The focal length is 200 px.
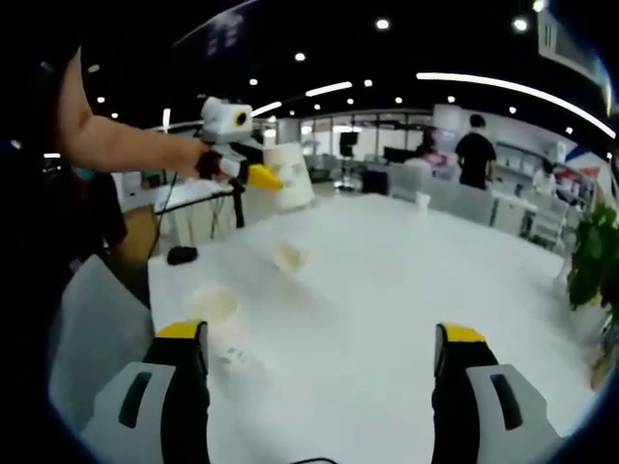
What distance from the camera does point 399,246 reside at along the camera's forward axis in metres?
0.58

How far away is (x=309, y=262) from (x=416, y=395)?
1.252 ft

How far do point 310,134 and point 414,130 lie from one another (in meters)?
3.22

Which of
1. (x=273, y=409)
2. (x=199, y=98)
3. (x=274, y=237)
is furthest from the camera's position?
(x=199, y=98)

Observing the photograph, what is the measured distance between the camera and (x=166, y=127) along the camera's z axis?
4.09 meters

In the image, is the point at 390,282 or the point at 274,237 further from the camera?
the point at 274,237

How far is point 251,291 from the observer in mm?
392

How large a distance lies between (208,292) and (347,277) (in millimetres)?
296

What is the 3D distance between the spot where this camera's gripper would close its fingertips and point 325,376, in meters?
0.16

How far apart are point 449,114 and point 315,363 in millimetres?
5882

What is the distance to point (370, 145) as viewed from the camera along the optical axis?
580.4cm

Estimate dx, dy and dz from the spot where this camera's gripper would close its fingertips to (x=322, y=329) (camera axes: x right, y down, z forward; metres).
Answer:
(-0.004, 0.095, 0.179)

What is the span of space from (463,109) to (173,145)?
19.406ft

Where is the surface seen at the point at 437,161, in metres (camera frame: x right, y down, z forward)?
(1.838, -1.144, 2.608)

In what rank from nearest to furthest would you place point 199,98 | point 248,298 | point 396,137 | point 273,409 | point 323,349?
point 273,409
point 323,349
point 248,298
point 199,98
point 396,137

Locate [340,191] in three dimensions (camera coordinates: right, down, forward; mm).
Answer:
(554, -1074, 4854)

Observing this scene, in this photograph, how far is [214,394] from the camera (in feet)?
0.58

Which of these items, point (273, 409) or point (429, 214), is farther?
point (429, 214)

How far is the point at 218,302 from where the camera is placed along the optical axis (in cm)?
22.7

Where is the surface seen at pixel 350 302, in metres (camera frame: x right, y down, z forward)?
(0.061, 0.124, 0.367)

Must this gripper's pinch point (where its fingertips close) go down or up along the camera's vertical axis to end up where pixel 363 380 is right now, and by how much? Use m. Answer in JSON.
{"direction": "down", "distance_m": 0.135}

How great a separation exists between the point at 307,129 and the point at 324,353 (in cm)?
673.8

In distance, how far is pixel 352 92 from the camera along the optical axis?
4.81 m

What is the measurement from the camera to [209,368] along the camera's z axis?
8.48 inches

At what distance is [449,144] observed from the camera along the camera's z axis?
2.44 metres

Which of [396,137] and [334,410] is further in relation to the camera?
[396,137]

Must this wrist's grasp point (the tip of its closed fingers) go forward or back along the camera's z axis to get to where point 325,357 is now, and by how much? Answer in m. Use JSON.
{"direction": "forward", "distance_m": 0.127}
